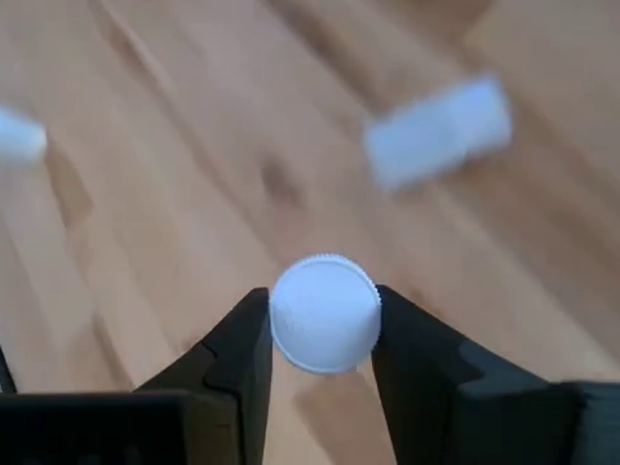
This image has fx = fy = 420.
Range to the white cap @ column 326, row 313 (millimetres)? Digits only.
94
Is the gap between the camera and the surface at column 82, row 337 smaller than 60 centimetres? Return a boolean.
true
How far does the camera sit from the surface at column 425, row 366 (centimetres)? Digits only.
6.9
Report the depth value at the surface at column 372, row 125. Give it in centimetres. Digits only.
23.3
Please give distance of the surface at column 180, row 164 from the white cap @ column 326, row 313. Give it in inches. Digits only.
8.2
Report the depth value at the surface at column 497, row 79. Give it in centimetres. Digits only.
21.5
